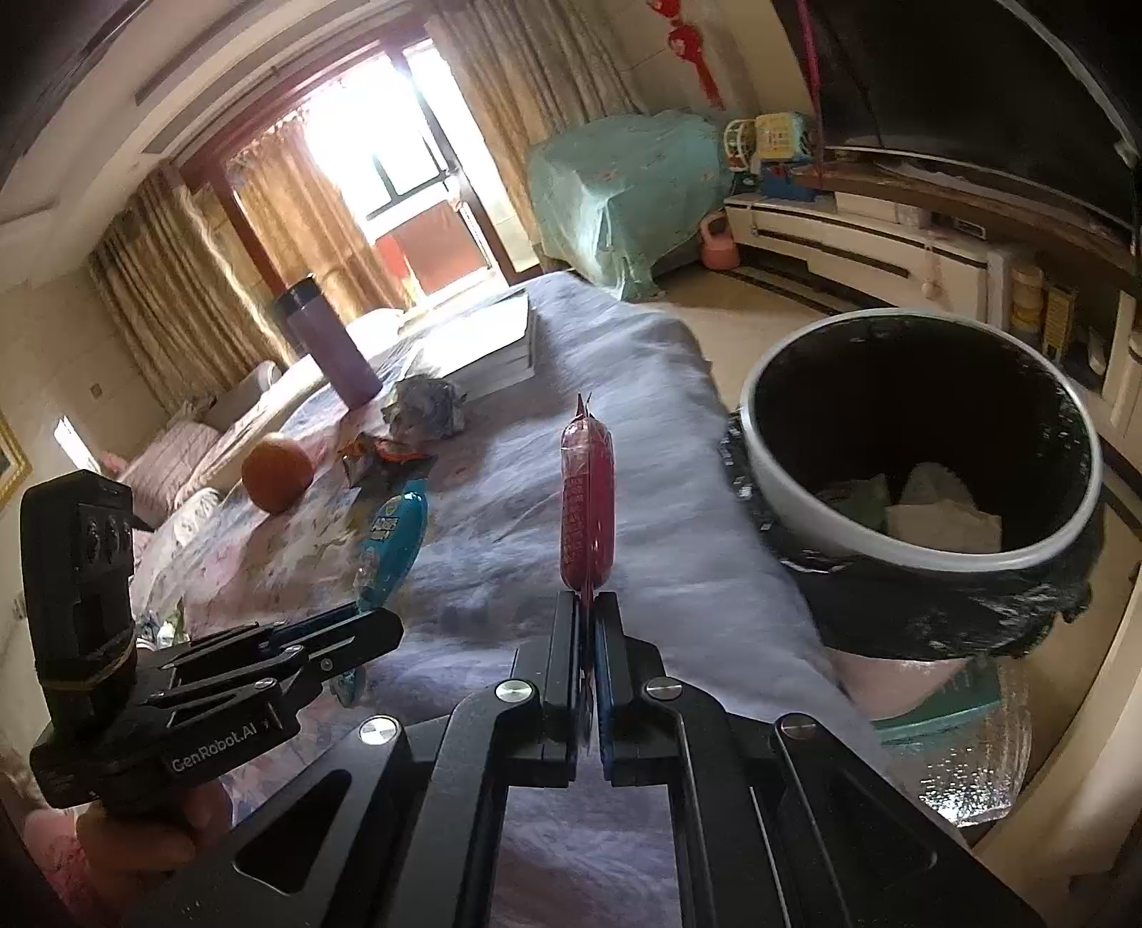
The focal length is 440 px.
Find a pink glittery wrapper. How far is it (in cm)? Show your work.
Location: (586, 500)
Opposite edges: (562, 499), (614, 499)
Size in pixels = 614 - 562 = 52 px
Physical size ~ 1.4 cm
Depth = focal length * physical size / size in pixels = 440 * 1.4 / 52 = 11.8 cm
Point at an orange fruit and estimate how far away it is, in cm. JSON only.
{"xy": [277, 465], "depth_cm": 41.0}
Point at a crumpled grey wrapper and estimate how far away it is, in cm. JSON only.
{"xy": [424, 414], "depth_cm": 34.8}
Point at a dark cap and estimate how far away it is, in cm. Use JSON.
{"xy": [300, 294], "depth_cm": 44.3}
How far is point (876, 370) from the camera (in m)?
0.234
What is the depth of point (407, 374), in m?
0.445
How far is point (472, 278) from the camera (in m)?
3.285
